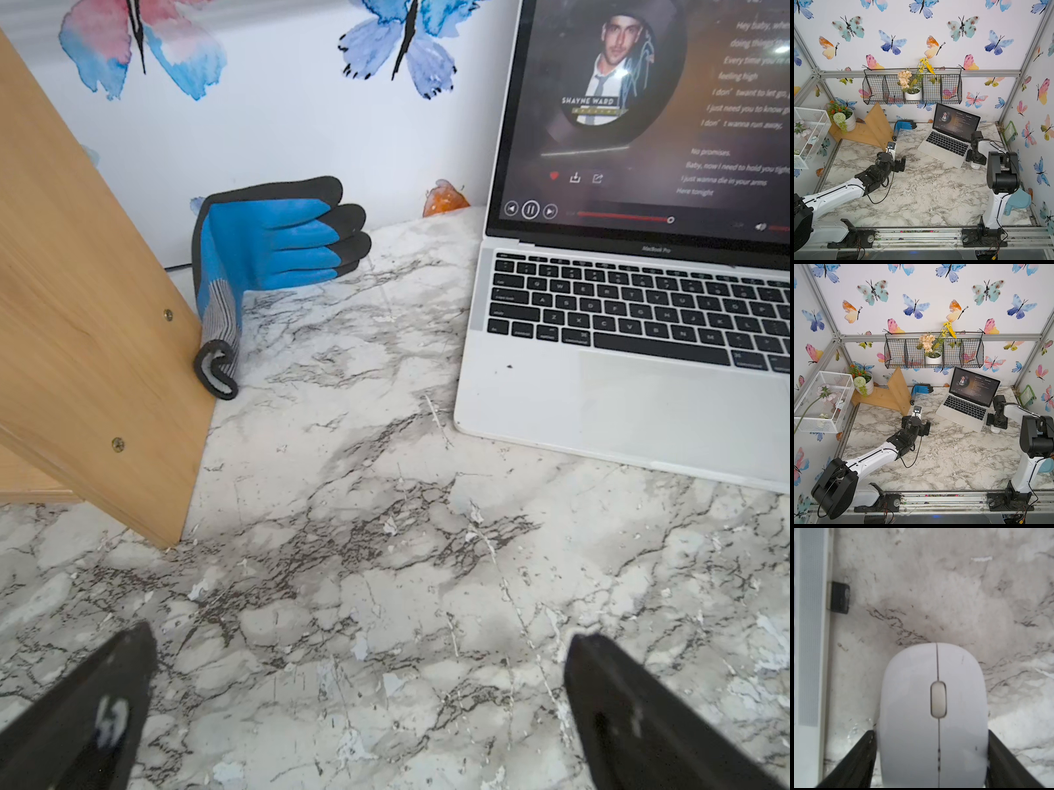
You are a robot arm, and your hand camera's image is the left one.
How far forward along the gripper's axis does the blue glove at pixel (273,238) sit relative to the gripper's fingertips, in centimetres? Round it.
33 centimeters

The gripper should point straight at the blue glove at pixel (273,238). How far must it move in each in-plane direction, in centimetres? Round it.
Left by 7 centimeters, up by 4 centimeters

